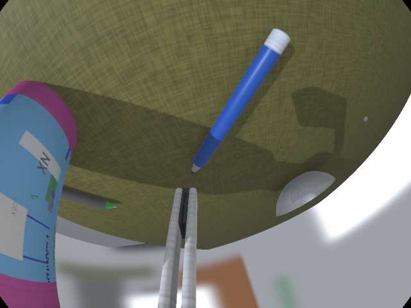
<question>Based on this wrist cam shot, is the marker located at (242,95) left of where the TCP is now?</question>
<answer>No.</answer>
<question>Check: the bowl located at (301,189) lies to the left of the end effector?</question>
<answer>No.</answer>
<question>How far forward along the tool axis does the marker located at (242,95) sit relative to the gripper's fingertips (centimetres)?</question>
<answer>2.1 centimeters.</answer>
<question>In the gripper frame, how far must I translate up or down so I'm aligned with the marker located at (242,95) (centimetres)?</question>
<answer>5.5 centimeters up.</answer>
